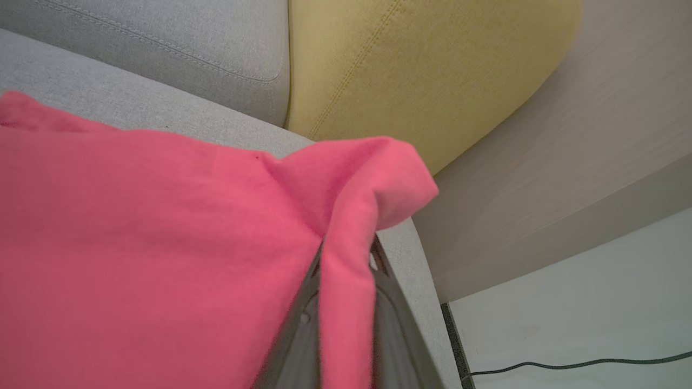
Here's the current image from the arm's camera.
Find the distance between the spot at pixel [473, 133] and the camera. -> 0.464 m
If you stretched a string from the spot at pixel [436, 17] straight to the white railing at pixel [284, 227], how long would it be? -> can't see any white railing
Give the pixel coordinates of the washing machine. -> can't see any washing machine
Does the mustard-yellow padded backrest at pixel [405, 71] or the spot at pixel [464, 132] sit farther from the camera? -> the spot at pixel [464, 132]
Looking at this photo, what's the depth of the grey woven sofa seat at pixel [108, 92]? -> 0.222 m
